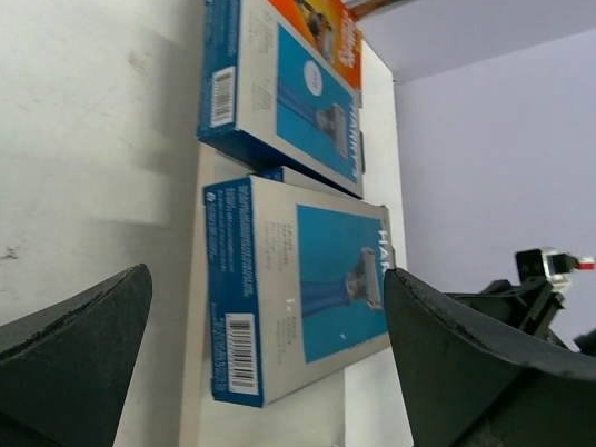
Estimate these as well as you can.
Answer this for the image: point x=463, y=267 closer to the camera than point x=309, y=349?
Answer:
no
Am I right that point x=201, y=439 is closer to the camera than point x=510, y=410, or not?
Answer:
no
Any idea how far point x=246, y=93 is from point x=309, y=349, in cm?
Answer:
16.0 centimeters
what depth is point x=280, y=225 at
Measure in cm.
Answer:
23.3 centimeters
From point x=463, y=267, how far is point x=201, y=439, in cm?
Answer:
68.5 centimeters
